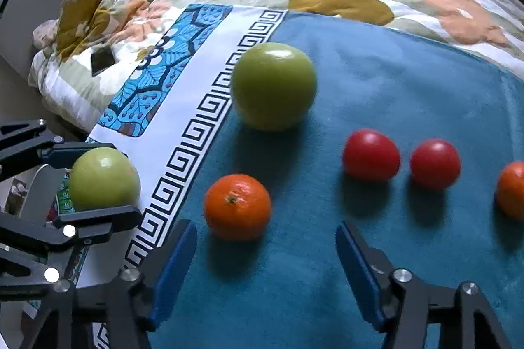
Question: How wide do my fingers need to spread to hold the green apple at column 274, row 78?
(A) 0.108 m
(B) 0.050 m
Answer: B

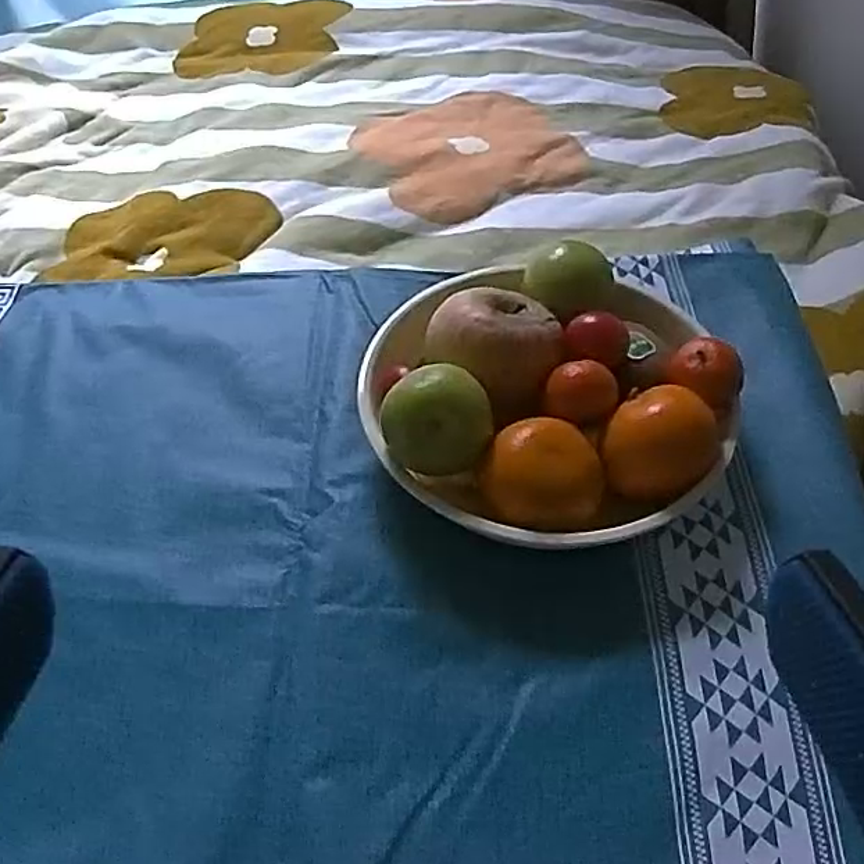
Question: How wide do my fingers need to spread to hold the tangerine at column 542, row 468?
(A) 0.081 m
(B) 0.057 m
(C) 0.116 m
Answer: B

